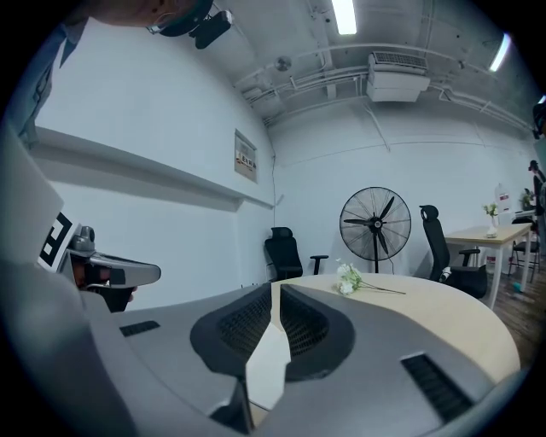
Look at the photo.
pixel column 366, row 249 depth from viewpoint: 4 feet
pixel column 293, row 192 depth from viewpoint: 6 feet
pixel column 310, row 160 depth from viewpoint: 6 feet
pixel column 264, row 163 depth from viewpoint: 6 feet
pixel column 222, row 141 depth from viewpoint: 3 feet
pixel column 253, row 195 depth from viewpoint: 5 feet
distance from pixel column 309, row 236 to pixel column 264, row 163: 4 feet
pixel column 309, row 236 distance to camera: 6 feet
